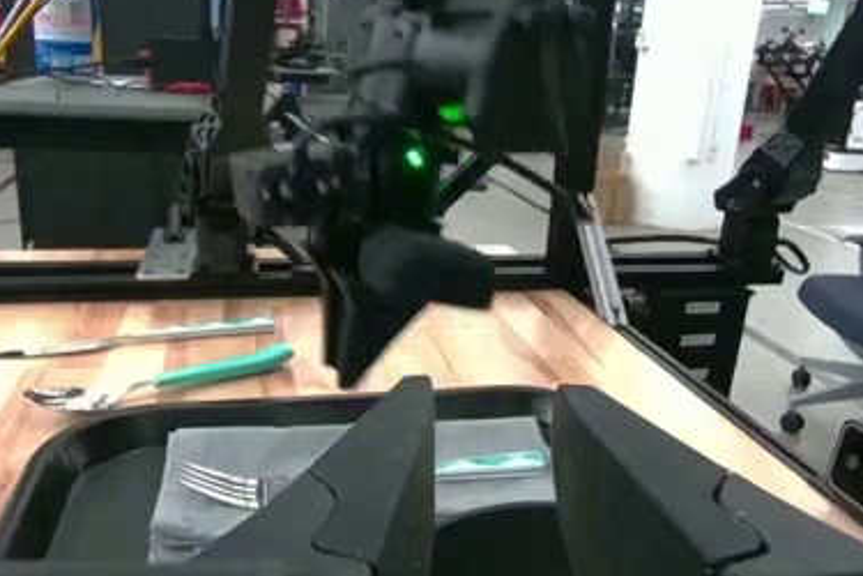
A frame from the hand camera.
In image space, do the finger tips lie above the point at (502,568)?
yep
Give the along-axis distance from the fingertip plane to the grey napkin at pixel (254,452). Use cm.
28.0 centimeters
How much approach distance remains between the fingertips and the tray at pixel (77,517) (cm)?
23.5 centimeters
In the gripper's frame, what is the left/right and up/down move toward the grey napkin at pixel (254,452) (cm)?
11.3 centimeters to the left, 19.1 centimeters down
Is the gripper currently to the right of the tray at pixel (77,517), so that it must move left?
yep
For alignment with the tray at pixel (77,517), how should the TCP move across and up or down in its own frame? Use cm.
20.1 centimeters to the left, 20.2 centimeters down
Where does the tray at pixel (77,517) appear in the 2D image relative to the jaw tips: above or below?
below
